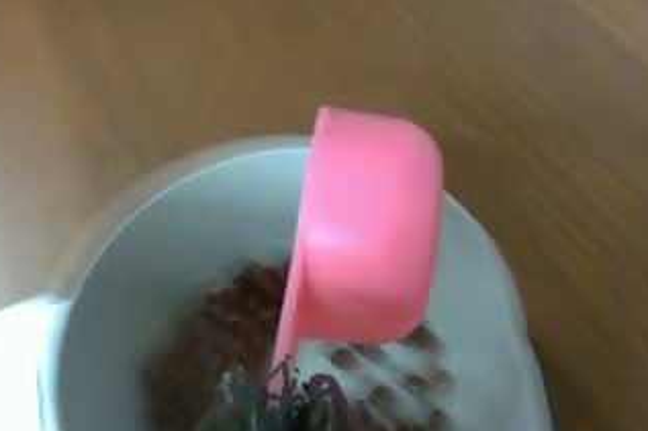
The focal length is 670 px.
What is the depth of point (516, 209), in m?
0.28
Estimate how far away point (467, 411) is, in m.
0.18
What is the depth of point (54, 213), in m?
0.31
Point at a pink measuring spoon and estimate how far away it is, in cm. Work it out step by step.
Pixel: (373, 182)
Endpoints: (297, 234), (434, 258)
Size in pixels = √((434 - 297)² + (258 - 234)²) = 139 px
True size ≈ 2.4 cm
Depth = focal length · true size / size in pixels = 670 · 2.4 / 139 = 11.6 cm
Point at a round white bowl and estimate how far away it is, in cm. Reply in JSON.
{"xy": [209, 217], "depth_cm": 21.2}
